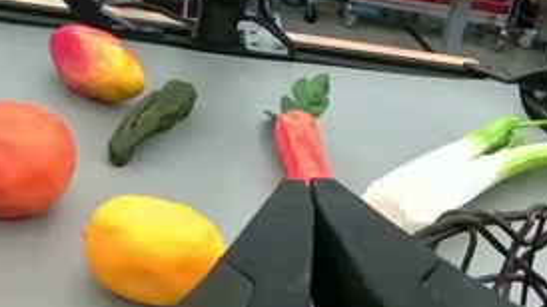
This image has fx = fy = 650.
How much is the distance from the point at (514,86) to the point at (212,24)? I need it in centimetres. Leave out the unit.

37.4

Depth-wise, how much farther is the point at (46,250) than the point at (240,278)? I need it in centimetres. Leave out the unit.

30.2

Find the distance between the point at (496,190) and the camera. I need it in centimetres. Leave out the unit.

54.5

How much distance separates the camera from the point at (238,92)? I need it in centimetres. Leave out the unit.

64.4

